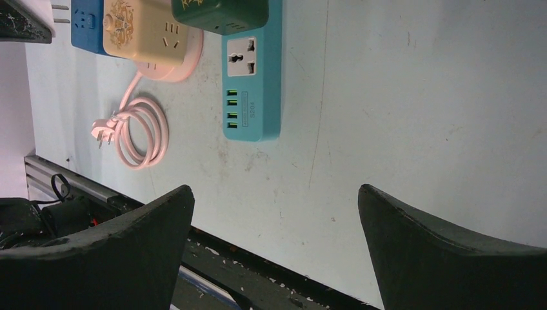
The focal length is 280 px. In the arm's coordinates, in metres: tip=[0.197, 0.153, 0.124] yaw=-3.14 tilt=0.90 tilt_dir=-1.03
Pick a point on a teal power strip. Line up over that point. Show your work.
Teal power strip: pixel (251, 48)
Spot straight below the gripper: (348, 158)
Offset right in the image: about -0.083 m
Offset up in the image: about 0.099 m
Image right, in the arm's axes = (cos(yaw), sin(yaw)) = (cos(-3.14), sin(-3.14)) = (-1.000, -0.002)
Image up, in the arm's axes = (-sin(yaw), cos(yaw)) = (0.002, -1.000)
Move = offset right * image right + offset up * image up = -0.083 * (-1.000, -0.002) + 0.099 * (0.002, -1.000) = (0.083, -0.099) m
Goal = tip + move = (0.197, 0.153) + (0.083, -0.099) = (0.280, 0.054) m
Distance to move = sqrt(0.083^2 + (-0.099)^2) = 0.129 m
Lined up before the move (within 0.02 m)? 0.129 >= 0.02, so no
